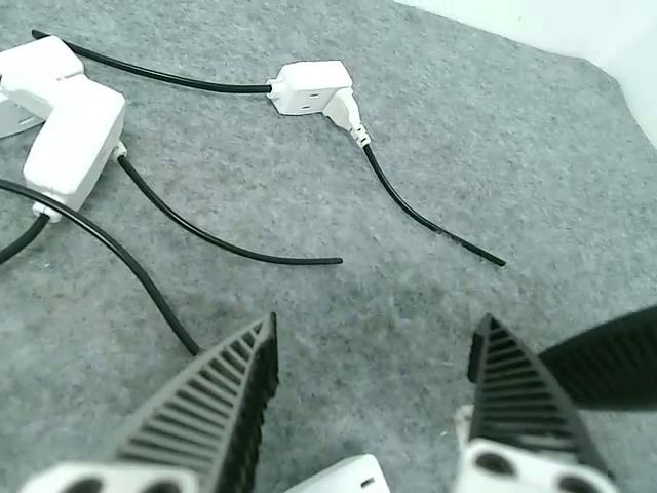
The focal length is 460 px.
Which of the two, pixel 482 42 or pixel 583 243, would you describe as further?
pixel 482 42

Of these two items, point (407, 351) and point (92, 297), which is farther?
point (407, 351)

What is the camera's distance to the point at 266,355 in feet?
0.348

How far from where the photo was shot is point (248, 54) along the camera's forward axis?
12.55 inches

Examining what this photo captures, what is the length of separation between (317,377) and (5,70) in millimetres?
184

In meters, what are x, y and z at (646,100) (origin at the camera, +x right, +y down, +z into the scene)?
(0.419, -0.194, 0.605)

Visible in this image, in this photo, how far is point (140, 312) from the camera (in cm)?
19.4

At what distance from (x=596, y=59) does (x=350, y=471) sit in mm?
690

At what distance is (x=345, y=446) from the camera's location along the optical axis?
0.671 ft

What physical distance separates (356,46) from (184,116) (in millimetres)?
191

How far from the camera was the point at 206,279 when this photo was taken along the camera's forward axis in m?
0.216

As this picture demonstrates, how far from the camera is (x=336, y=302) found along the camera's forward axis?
0.793ft

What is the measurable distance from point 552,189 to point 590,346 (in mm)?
337

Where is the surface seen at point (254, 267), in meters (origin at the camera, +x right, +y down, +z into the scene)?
(-0.036, 0.010, 0.230)

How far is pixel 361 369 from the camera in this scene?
0.228 metres

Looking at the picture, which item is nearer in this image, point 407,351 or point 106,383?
point 106,383

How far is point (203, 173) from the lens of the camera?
0.814ft

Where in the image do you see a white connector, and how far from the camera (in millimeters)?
(308, 87), 286 millimeters
